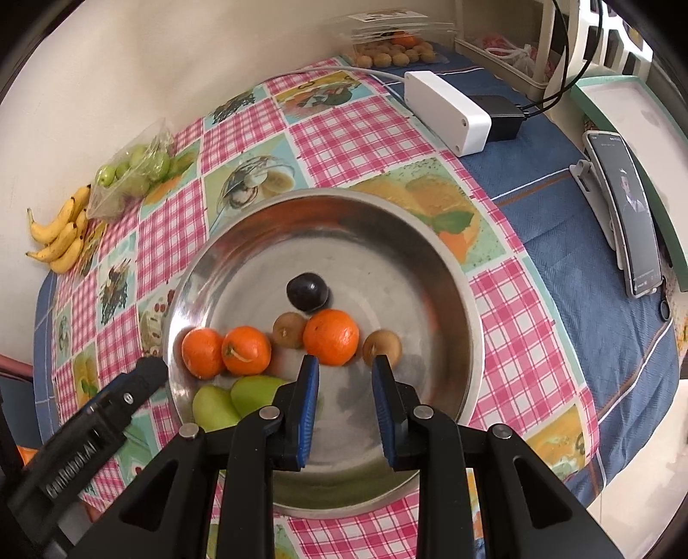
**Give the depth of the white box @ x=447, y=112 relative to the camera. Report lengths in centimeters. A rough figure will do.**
19 centimetres

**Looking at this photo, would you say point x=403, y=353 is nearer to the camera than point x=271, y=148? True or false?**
true

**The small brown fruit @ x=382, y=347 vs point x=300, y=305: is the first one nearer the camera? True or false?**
true

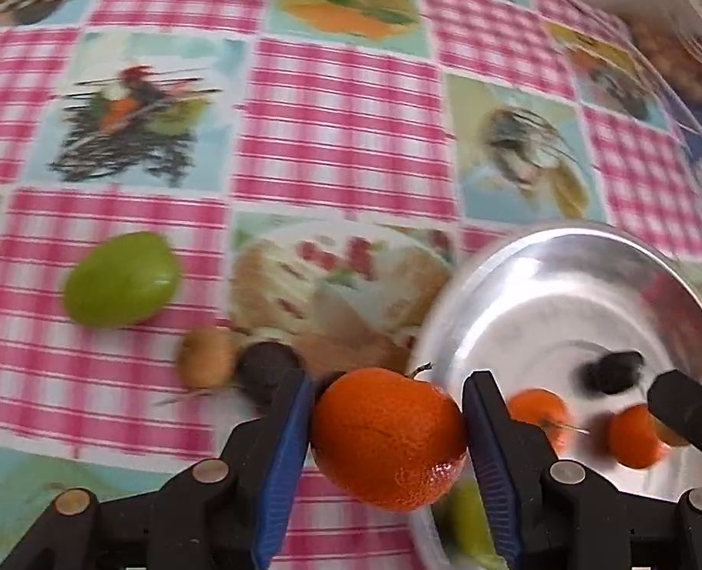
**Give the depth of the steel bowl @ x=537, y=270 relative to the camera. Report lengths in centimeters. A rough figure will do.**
24 centimetres

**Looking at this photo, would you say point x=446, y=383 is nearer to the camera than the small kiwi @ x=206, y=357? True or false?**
false

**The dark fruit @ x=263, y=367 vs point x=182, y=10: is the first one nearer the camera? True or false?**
true

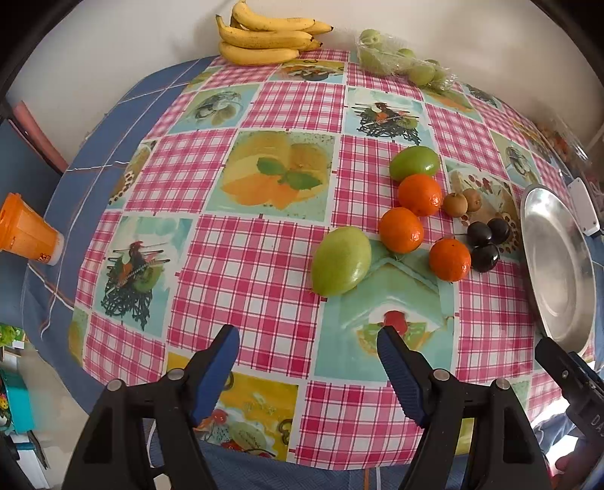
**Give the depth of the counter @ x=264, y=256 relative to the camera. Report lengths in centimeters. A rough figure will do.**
19 centimetres

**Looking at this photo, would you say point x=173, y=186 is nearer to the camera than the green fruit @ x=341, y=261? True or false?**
false

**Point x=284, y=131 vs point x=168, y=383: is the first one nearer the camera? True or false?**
false

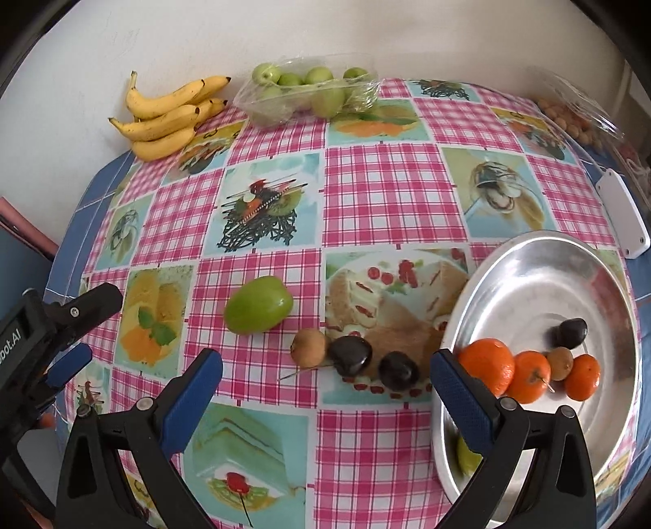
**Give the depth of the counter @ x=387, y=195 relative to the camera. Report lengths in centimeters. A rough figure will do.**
21 centimetres

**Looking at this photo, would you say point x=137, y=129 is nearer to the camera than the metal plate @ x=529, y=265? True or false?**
false

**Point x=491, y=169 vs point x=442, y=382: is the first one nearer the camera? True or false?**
false

